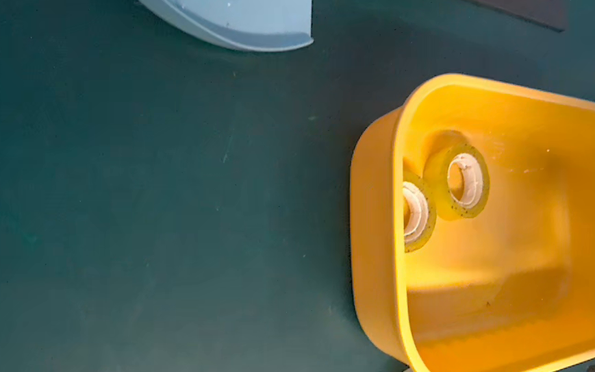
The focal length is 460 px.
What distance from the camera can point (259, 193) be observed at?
10.21 inches

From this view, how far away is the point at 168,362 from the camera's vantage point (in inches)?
9.30

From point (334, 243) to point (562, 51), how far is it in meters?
0.285

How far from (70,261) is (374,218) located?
0.471ft

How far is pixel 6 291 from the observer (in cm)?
21.2

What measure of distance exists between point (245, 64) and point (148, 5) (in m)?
0.054

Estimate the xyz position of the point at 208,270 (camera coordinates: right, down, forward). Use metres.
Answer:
(-0.043, 0.040, 0.246)

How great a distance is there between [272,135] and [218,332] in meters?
0.101

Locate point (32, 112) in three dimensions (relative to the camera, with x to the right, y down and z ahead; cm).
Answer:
(-11.2, -3.0, 21.8)

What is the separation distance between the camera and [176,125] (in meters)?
0.243

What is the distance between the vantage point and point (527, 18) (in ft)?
1.189

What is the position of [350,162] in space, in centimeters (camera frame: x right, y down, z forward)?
(3.4, -1.4, 28.5)

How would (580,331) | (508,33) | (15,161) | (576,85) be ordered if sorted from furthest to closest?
(576,85) → (508,33) → (580,331) → (15,161)

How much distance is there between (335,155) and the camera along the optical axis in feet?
0.919

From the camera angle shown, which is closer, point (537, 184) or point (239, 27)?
point (239, 27)

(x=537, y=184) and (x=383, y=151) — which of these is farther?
(x=537, y=184)

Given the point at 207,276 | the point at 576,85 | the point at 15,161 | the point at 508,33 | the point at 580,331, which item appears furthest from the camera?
the point at 576,85

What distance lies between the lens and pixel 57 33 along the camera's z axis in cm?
22.3

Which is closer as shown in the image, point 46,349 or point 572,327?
point 46,349

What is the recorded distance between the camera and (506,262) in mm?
336

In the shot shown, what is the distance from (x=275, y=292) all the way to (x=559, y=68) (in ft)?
1.038

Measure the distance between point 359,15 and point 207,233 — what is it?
6.24 inches

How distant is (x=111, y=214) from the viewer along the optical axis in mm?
229
